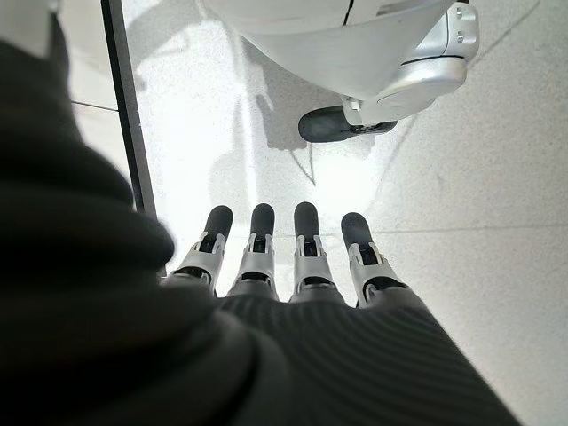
Looking at this photo, what's the depth of the pale floor near <498, 151>?
Options: 480 millimetres | 1183 millimetres | 1857 millimetres | 753 millimetres

480 millimetres

Looking at this photo, what's the depth of the point at <529, 385>?
Options: 280 millimetres | 546 millimetres

546 millimetres

Looking at this photo, what's the depth of the point at <102, 145>?
Options: 451 millimetres | 944 millimetres

451 millimetres

